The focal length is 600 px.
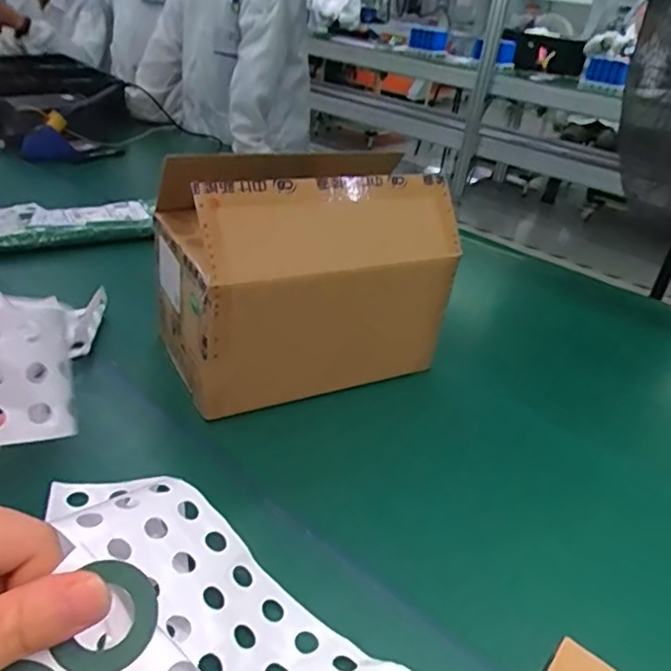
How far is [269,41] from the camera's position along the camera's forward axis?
1.256m

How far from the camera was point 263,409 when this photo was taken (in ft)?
2.134

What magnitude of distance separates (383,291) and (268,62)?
85.2cm

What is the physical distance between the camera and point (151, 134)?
4.794ft

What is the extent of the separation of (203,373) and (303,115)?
1102 millimetres

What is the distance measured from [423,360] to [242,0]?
964 mm

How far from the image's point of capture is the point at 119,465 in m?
0.614

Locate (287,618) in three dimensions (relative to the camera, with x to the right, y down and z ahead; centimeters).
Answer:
(-3.6, 21.1, 44.7)

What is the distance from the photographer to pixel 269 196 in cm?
57.4

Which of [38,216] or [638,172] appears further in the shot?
[638,172]

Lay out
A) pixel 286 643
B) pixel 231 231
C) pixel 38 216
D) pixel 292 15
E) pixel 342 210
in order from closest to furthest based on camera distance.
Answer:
pixel 286 643, pixel 231 231, pixel 342 210, pixel 38 216, pixel 292 15

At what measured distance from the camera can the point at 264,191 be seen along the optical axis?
1.864 ft

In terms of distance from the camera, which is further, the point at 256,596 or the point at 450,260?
the point at 450,260

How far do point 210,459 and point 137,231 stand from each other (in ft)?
1.611

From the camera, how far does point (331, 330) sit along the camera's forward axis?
63.5 cm

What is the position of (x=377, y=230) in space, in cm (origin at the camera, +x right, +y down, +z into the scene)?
(4.5, -11.2, 63.6)

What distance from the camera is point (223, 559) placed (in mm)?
456

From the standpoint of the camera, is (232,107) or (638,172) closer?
(232,107)

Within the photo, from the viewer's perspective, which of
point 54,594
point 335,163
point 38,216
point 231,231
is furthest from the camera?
point 38,216

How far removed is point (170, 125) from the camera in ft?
5.048

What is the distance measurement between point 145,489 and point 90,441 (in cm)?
15.4

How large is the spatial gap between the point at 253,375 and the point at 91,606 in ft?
1.472

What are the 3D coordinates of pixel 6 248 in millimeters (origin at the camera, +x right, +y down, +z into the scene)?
(-479, -126, 872)
